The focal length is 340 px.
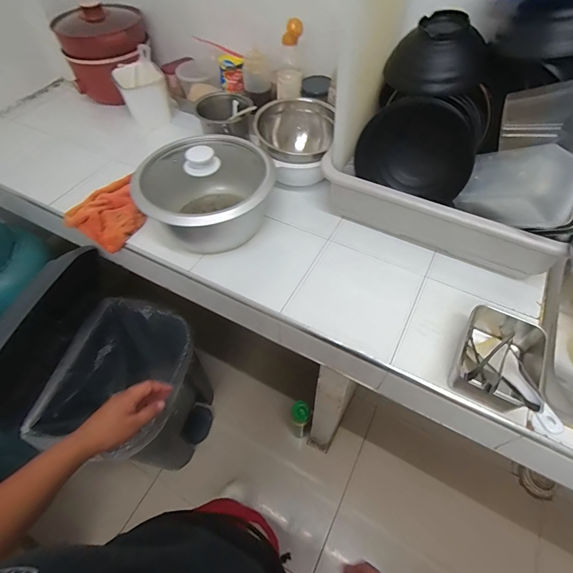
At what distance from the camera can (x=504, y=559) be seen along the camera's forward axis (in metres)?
1.01

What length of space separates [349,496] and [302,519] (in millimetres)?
175

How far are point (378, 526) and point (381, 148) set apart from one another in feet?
3.74

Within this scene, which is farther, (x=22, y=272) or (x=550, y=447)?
(x=22, y=272)

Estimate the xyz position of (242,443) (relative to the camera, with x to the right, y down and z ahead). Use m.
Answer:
(-0.171, 0.612, 1.342)

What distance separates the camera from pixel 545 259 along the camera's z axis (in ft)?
1.92

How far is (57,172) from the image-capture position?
1.30m

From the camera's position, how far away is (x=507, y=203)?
0.50 metres

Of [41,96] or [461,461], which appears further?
[461,461]

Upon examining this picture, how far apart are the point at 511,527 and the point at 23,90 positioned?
206.0cm

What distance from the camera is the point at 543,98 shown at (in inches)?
19.16

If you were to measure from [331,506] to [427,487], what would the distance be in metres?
0.33

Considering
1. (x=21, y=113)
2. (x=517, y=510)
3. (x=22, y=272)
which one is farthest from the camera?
(x=517, y=510)

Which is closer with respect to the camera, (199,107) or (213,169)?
(213,169)

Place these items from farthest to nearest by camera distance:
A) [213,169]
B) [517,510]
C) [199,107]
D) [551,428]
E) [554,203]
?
1. [517,510]
2. [199,107]
3. [213,169]
4. [554,203]
5. [551,428]

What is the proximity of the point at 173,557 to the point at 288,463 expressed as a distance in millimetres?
1072

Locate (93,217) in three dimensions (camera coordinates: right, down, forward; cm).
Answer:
(-40.2, -14.3, 72.0)

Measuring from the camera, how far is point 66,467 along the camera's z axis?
41.1cm

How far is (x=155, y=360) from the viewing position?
1114mm

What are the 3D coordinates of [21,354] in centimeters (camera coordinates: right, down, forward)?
(-64.5, 16.6, 84.4)

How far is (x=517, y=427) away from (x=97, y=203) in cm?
85.6

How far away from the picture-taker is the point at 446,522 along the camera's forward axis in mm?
1081

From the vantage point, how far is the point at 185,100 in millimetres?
957
